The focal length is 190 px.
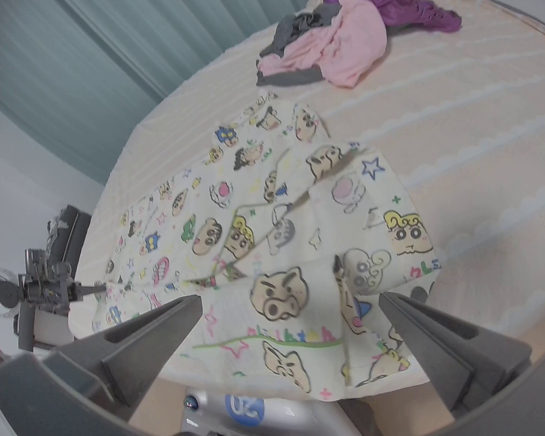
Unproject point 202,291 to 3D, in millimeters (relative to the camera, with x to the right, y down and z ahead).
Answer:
(-74, 77, 189)

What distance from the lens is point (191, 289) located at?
0.212 m

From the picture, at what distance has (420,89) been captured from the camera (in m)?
0.184

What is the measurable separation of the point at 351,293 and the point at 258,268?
0.324 feet

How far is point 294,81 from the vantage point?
0.321m

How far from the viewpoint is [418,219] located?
0.136 meters

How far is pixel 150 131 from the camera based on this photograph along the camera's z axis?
2.649 feet

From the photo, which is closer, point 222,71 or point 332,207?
point 332,207

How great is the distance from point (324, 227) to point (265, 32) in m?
1.098

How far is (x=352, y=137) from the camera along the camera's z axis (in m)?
0.211

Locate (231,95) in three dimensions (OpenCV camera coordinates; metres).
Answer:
(-0.117, -0.333, 0.459)

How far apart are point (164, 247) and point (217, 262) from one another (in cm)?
14.8

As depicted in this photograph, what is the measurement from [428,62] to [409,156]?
216mm

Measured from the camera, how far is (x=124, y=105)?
4.114 feet

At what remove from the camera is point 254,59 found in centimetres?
54.3

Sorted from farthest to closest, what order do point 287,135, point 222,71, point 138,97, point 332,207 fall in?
point 138,97 > point 222,71 > point 287,135 > point 332,207

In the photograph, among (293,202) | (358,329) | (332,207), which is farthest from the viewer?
(293,202)

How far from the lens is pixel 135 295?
281 mm

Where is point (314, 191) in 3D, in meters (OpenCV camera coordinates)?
(0.043, -0.027, 0.193)

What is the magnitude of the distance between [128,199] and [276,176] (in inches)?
22.04

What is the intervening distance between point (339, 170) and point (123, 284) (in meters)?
0.435

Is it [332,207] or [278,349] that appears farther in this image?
[332,207]

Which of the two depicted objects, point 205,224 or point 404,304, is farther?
point 205,224
